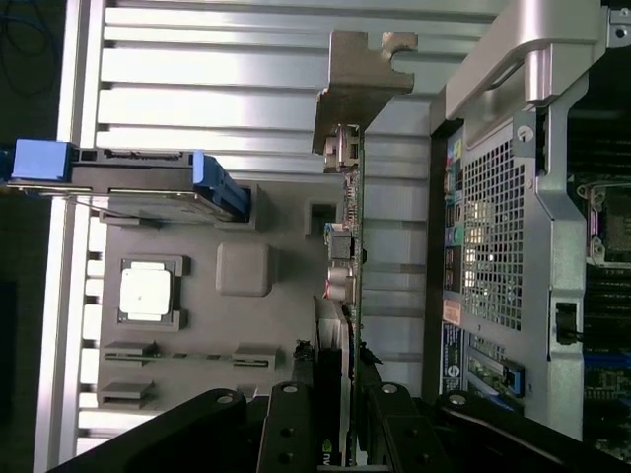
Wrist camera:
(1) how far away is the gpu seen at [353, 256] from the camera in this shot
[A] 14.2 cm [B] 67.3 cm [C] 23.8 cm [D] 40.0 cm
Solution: A
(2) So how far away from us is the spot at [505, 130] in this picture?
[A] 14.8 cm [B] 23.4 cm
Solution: B
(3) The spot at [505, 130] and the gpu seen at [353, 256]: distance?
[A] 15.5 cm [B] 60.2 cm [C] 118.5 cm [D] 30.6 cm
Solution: A
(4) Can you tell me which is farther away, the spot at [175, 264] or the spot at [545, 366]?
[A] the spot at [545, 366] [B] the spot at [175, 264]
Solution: B
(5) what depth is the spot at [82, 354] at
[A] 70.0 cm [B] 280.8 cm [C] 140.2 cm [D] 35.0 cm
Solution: D
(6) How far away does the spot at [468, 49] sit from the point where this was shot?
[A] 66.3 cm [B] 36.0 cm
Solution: B
